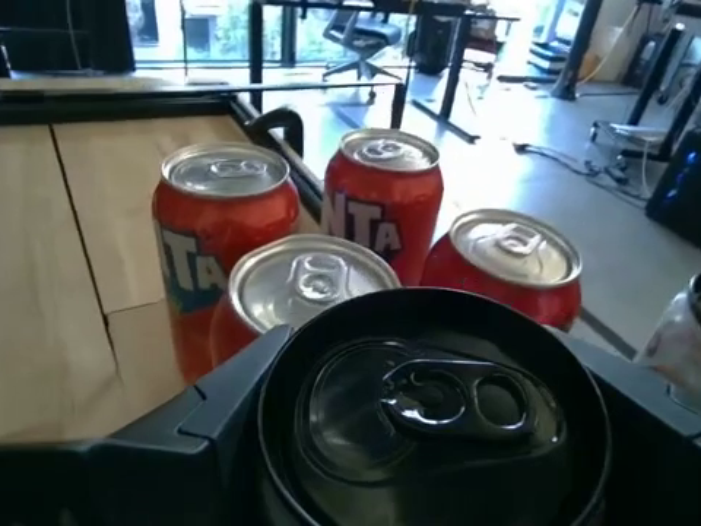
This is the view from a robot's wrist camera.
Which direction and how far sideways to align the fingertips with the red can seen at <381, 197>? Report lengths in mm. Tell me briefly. Looks like 10 mm left.
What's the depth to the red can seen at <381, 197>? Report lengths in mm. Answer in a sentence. It's 234 mm away.
